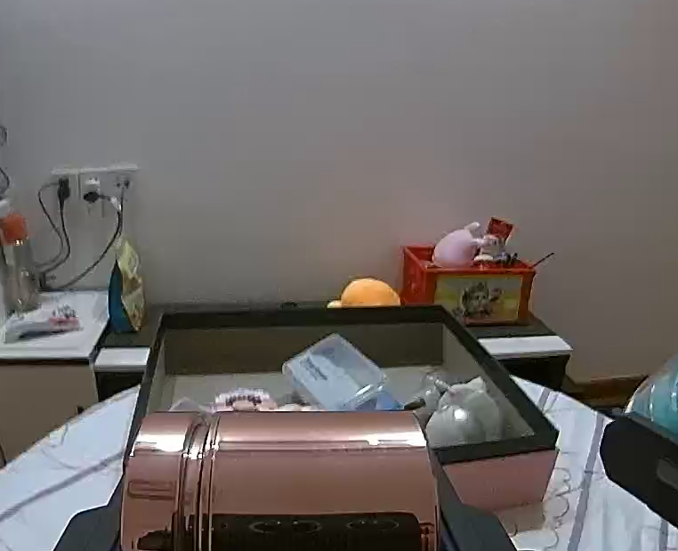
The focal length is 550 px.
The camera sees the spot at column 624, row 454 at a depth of 0.12 m.
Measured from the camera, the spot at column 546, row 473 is 0.34 m away.
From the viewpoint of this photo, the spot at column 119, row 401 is 0.45 m away.
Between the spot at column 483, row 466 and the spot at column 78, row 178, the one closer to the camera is the spot at column 483, row 466.
